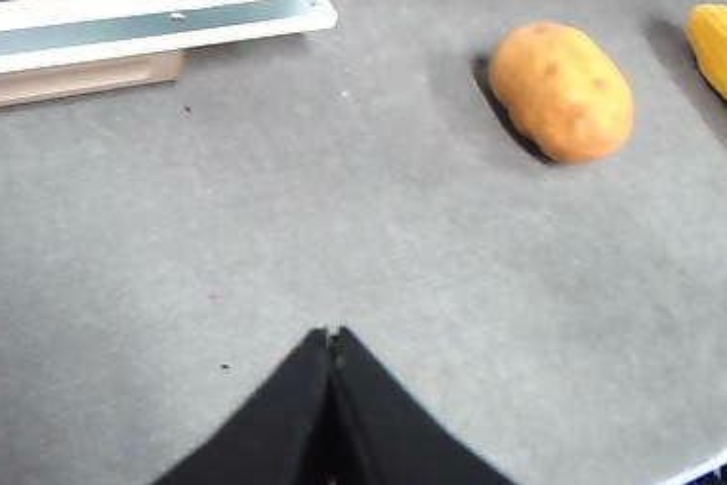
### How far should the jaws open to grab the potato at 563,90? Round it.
0.06 m

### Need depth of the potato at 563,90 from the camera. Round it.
0.46 m

